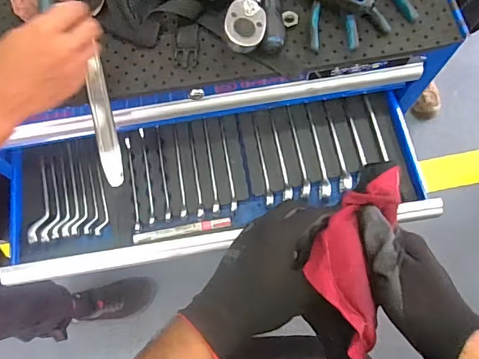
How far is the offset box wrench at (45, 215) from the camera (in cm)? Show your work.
Edges: (44, 161), (28, 243)
Physical span across the line of sight ≈ 12.2 cm
Apparent span = √((44 − 28)² + (243 − 161)²) = 84 px
Focal length ≈ 450 px
Distance from the camera = focal length × physical span / apparent span = 450 × 12.2 / 84 = 65.4 cm
